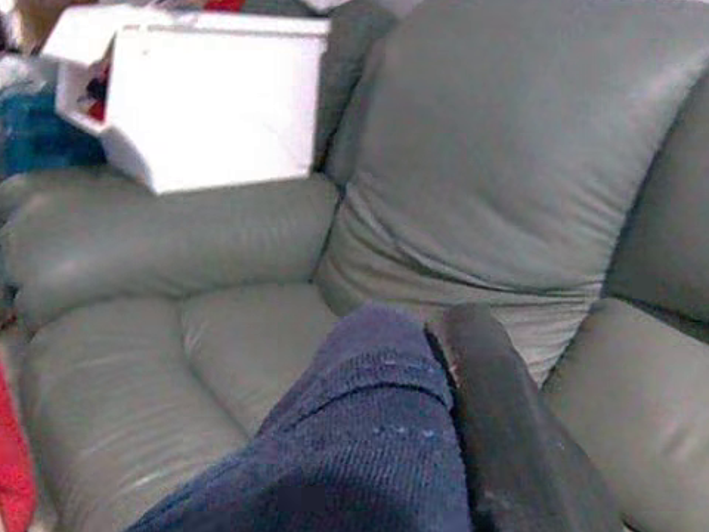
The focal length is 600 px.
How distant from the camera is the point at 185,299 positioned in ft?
3.055

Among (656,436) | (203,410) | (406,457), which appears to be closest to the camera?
(406,457)

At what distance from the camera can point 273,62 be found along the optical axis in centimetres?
98.4

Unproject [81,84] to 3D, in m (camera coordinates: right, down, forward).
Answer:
(-0.488, -0.323, 1.094)

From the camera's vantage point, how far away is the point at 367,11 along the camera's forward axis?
118.9 cm

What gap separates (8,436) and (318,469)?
2.153ft

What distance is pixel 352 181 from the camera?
38.71 inches

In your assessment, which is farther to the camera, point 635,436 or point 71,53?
point 71,53

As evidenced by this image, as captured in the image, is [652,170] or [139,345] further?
[139,345]

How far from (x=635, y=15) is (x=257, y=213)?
60.6cm

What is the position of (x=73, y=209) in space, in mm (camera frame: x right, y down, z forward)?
(-423, -85, 911)

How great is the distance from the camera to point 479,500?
0.193 ft

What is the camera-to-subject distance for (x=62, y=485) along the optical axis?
2.071 ft

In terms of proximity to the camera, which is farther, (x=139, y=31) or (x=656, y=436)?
(x=139, y=31)

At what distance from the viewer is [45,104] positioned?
3.552 feet

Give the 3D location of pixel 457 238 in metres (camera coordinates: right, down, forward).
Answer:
(0.139, -0.036, 0.807)

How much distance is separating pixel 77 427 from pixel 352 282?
1.399 ft

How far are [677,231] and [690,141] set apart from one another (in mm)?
99

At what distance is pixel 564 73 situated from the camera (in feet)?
2.338

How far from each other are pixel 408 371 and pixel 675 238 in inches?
26.51

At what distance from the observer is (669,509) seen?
1.862ft

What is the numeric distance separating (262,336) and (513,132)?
0.444 metres

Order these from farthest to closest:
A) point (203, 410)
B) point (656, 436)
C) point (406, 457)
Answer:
point (203, 410) > point (656, 436) > point (406, 457)
